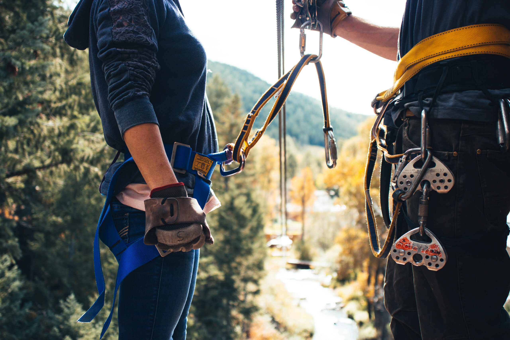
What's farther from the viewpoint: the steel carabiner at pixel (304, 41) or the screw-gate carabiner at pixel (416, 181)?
The steel carabiner.
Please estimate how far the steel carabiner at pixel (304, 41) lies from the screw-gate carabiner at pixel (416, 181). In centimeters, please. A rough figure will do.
41 centimeters.
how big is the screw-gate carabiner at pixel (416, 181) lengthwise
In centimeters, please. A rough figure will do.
10 centimeters.
